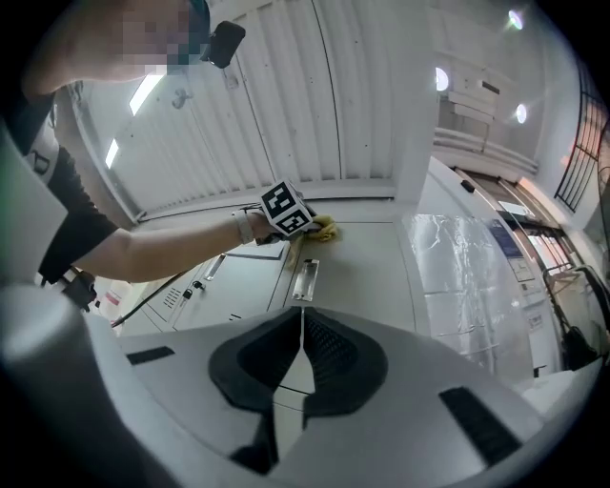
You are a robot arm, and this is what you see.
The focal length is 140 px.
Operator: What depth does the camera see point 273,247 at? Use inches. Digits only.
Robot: 16
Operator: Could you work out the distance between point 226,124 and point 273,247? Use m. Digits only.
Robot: 1.58
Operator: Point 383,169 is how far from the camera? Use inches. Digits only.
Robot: 47
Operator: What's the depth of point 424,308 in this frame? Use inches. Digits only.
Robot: 9
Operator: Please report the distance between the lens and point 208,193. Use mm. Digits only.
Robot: 1863
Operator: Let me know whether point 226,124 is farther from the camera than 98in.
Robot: no
